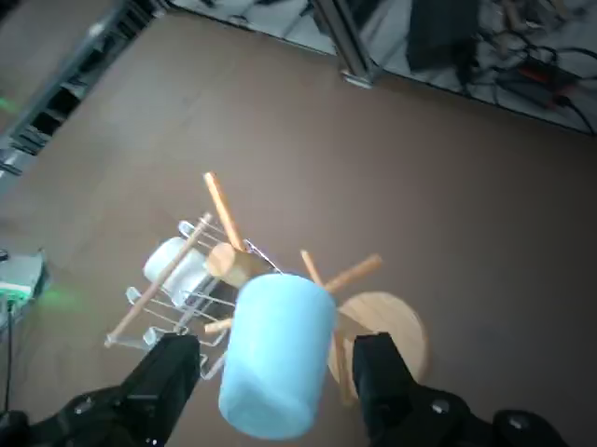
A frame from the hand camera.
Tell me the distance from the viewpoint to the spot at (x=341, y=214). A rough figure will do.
637 millimeters

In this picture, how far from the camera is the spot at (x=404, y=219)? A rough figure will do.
575 millimeters

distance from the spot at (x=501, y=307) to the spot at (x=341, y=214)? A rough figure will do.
286 millimeters

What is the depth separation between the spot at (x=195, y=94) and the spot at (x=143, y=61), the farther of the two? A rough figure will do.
318 millimeters

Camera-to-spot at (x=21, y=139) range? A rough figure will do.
2325 millimeters

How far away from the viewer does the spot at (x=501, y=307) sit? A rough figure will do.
458 millimeters

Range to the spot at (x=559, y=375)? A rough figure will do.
403 millimeters

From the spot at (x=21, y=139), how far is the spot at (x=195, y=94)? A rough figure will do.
1963 millimeters

